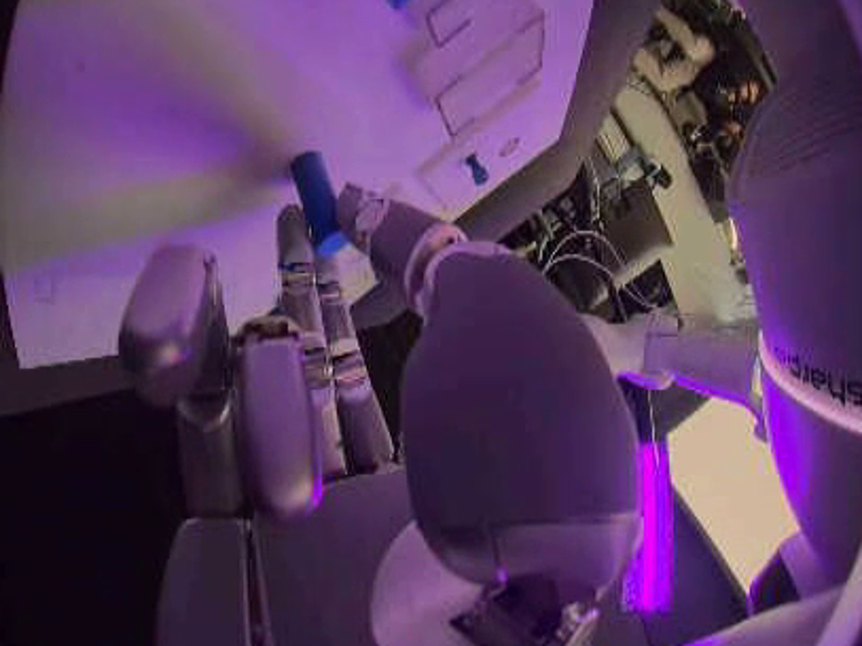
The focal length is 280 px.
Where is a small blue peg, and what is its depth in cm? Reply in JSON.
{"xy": [314, 198], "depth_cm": 11.8}
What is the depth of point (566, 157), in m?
0.409
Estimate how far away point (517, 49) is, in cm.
12.0
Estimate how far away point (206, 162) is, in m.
0.101
